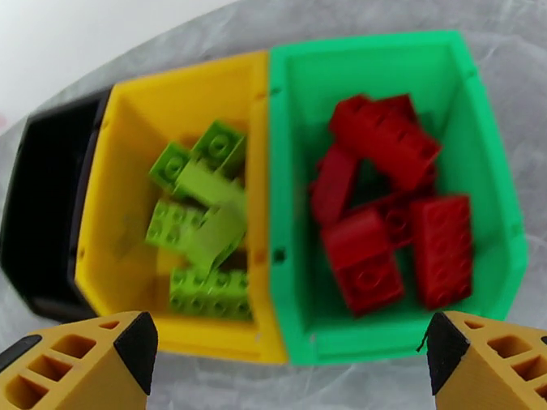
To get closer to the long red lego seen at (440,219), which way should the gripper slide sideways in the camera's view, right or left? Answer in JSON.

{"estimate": "right"}

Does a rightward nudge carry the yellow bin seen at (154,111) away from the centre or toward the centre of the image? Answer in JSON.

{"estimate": "toward the centre"}

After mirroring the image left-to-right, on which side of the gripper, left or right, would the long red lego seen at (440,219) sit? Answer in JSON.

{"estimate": "left"}

